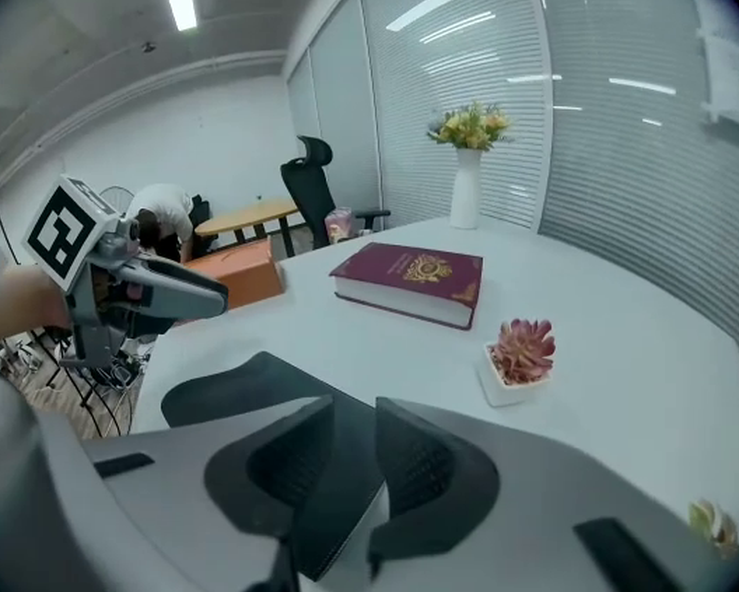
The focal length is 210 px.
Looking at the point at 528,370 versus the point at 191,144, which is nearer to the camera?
the point at 528,370

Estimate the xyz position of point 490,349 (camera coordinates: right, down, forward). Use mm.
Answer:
(114, 50, 182)

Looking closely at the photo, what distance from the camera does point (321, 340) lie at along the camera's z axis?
0.28 m

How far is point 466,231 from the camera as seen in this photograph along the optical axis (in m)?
0.59

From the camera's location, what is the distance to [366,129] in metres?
1.31

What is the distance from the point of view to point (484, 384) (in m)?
0.19

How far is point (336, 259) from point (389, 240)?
0.17 meters

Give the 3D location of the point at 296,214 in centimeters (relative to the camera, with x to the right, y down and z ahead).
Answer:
(-118.2, -131.7, 315.8)

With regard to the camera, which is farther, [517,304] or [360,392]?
[517,304]

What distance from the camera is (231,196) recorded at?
252.3 centimetres

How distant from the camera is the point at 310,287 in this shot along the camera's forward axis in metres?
0.39

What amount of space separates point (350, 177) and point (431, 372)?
6.263 ft

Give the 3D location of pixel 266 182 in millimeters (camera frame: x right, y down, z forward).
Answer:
(-1504, -1678, 2678)

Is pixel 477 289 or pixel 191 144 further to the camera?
pixel 191 144

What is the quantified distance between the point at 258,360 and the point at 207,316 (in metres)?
0.10

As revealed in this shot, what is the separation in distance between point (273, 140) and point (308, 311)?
335.6cm

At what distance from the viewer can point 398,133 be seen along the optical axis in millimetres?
1094

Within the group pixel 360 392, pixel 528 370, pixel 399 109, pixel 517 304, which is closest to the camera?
pixel 528 370

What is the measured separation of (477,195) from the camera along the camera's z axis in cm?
56.4

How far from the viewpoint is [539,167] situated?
0.59 m

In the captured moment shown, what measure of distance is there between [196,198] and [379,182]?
261.1cm

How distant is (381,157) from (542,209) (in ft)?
3.54

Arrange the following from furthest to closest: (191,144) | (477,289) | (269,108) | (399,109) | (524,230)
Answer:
(269,108), (191,144), (399,109), (524,230), (477,289)
